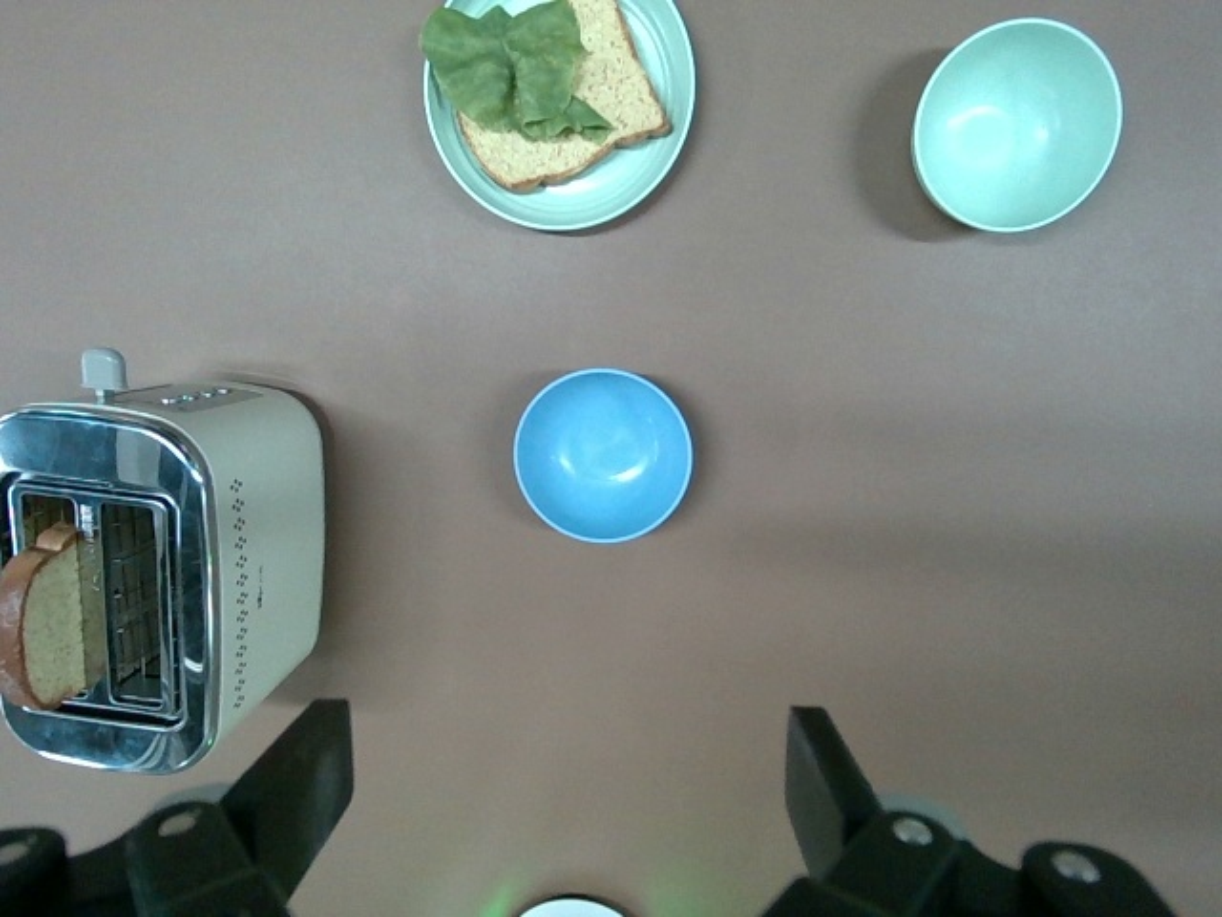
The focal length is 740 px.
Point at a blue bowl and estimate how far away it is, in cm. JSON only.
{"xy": [604, 440], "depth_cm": 60.4}
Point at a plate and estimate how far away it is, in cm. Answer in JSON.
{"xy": [613, 186], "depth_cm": 56.3}
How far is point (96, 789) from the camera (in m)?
0.709
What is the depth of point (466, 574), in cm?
64.5
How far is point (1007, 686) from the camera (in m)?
0.630
